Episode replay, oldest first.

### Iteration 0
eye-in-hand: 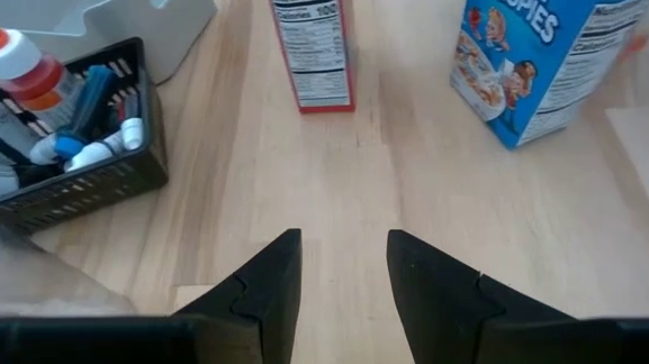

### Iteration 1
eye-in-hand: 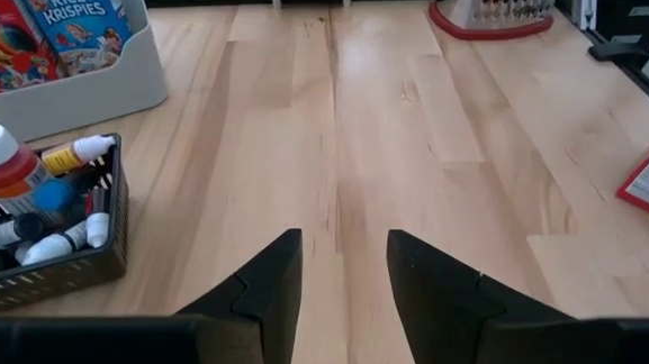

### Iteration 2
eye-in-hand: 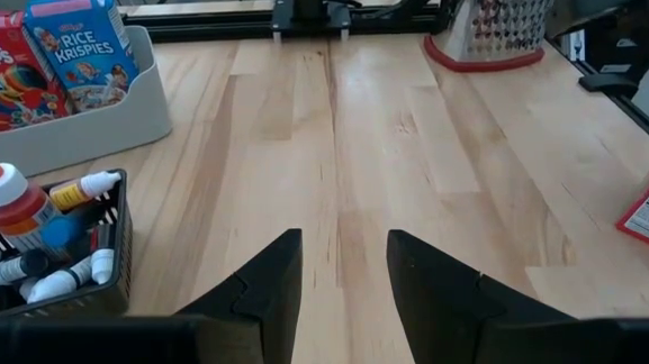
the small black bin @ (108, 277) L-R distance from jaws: left 14.3 cm
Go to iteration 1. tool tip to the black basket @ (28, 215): 23.6 cm
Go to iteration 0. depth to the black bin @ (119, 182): 23.5 cm
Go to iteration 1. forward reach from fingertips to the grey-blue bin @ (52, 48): 29.8 cm
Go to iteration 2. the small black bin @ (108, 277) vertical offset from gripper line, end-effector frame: down 8.0 cm
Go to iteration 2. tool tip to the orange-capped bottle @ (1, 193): 23.3 cm
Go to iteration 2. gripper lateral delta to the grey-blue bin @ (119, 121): left 20.6 cm
